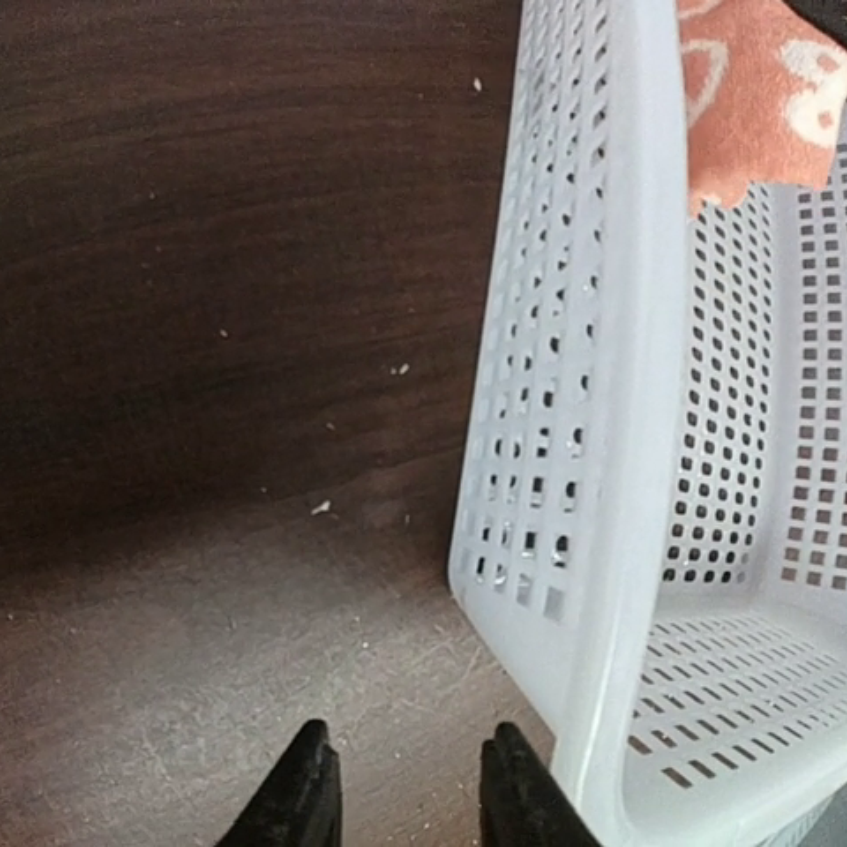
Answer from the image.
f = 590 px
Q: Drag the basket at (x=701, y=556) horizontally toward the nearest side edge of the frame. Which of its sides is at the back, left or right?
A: left
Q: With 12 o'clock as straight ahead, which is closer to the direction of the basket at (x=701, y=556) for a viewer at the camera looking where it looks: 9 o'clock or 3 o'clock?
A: 3 o'clock
